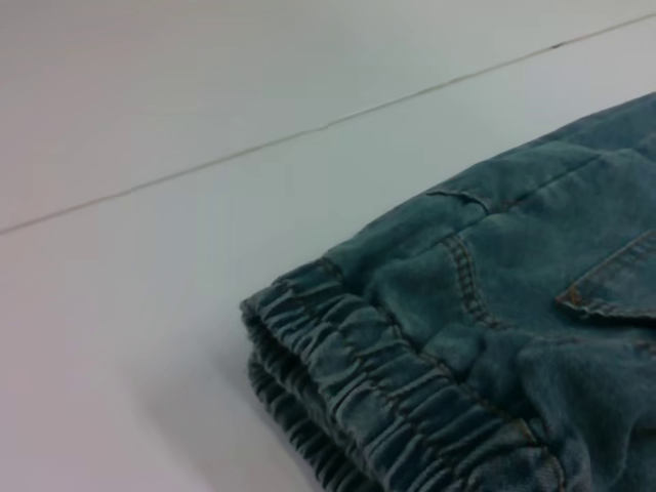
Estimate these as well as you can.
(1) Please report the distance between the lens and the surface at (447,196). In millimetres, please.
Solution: Around 292 mm
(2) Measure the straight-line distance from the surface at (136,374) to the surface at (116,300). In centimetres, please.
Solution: Around 4.7 cm
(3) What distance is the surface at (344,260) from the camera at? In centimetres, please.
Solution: Around 26.0 cm
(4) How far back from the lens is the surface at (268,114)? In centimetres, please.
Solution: Around 43.3 cm
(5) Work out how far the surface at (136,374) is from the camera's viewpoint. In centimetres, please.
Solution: Around 26.5 cm
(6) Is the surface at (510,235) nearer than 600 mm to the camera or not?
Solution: Yes
